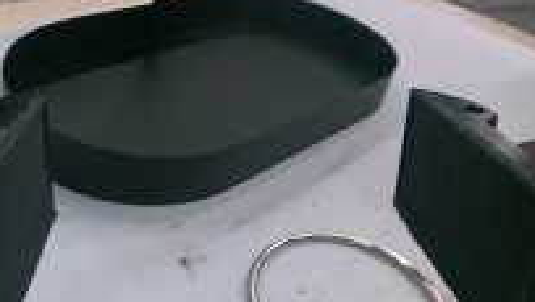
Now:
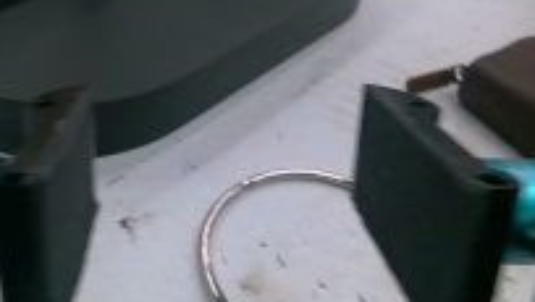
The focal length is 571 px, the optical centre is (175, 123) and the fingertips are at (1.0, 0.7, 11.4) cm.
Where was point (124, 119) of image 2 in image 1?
[180, 175]
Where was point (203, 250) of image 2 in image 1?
[251, 290]
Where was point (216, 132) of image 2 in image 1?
[260, 196]
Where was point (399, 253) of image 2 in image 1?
[463, 275]
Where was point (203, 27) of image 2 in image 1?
[246, 108]
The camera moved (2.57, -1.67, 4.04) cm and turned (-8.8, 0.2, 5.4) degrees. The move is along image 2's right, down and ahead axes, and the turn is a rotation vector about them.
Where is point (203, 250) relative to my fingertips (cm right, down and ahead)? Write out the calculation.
Match in image 1: (251, 290)
Lens distortion: small
Without the rotation = (251, 290) rotated by (8.8, -0.2, -5.4) degrees = (257, 191)
Shift in y = 191 - 250 = -59 px
Pixels from centre = 191 - 123 = 68 px
Depth = (focal length * move down - pixels from centre * move ahead) / shift = (571 * (-1.67) - 68 * 4.04) / (-59) = (-953.57 - 274.72) / (-59) = -1228.29 / (-59) = 20.8 cm
Right of the camera = (x - centre x) * depth / focal length = (203 - 175) * 20.8 / 571 = 1.0 cm
Down from the camera = (y - centre y) * depth / focal length = (250 - 123) * 20.8 / 571 = 4.6 cm
From the fingertips = (right, down, depth) - fingertips = (1.0, 4.6, 20.8) - (1.0, 0.7, 11.4) = (0.0, 3.9, 9.4) cm
Is that point where the fingertips would close? no
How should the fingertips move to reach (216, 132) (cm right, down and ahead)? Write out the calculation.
Match in image 1: (260, 196)
Lens distortion: small
Without the rotation = (260, 196) rotated by (8.8, -0.2, -5.4) degrees = (260, 100)
Shift in x = 260 - 216 = 44 px
Pixels from centre = 260 - 175 = 85 px
Depth = (focal length * move right - pixels from centre * move ahead) / shift = (571 * 2.57 - 85 * 4.04) / 44 = (1467.47 - 343.4) / 44 = 1124.07 / 44 = 25.5 cm
Right of the camera = (x - centre x) * depth / focal length = (216 - 175) * 25.5 / 571 = 1.8 cm
Down from the camera = (y - centre y) * depth / focal length = (132 - 123) * 25.5 / 571 = 0.4 cm
From the fingertips = (right, down, depth) - fingertips = (1.8, 0.4, 25.5) - (1.0, 0.7, 11.4) = (0.8, -0.3, 14.1) cm
Is that point where the fingertips would close? no
